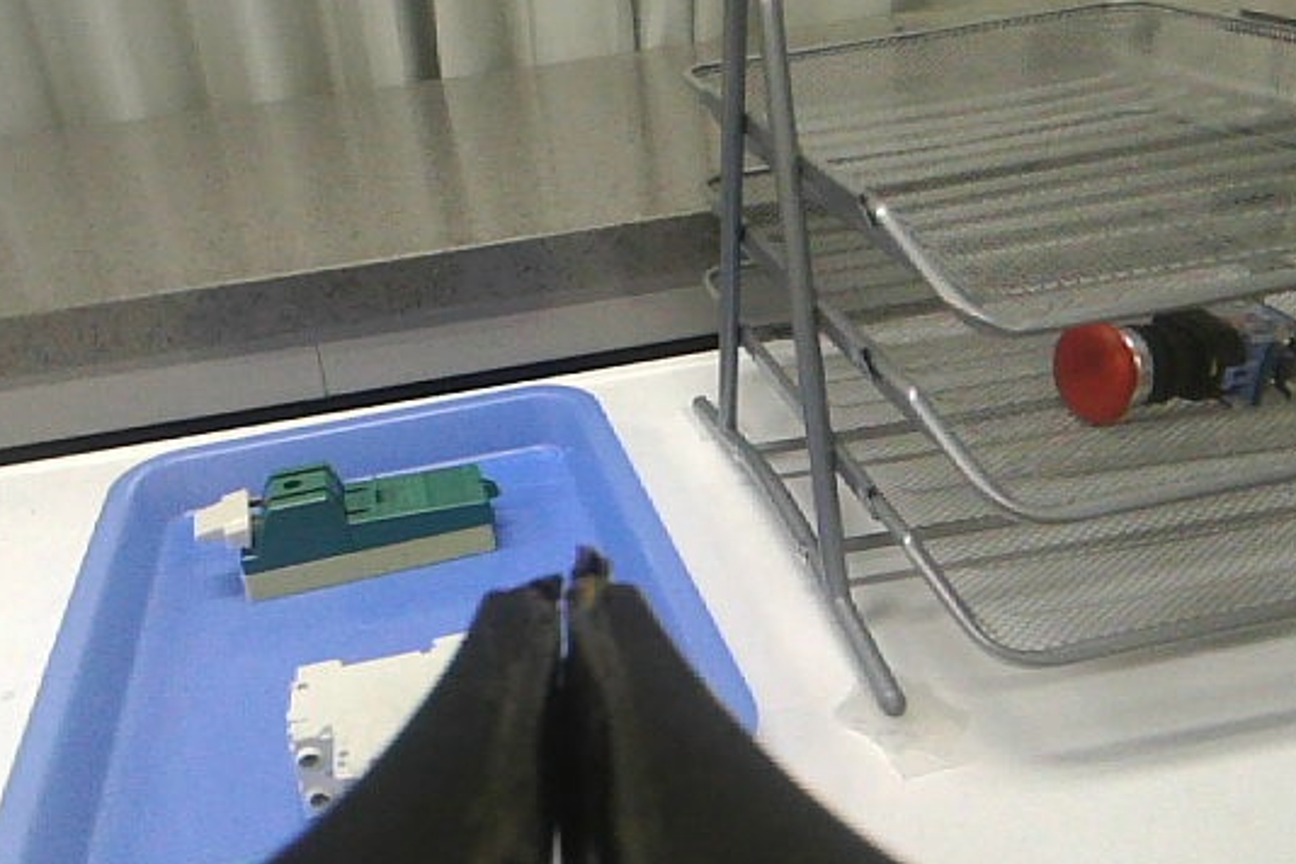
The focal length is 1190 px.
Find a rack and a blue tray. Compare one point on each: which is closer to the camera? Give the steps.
Rack: pixel (979, 188), depth ≈ 50.2 cm
Blue tray: pixel (149, 797), depth ≈ 44.7 cm
Comparison: 44.7 < 50.2
Closer: blue tray
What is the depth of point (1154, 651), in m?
0.457
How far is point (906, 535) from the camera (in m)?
0.424
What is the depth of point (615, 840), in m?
0.077
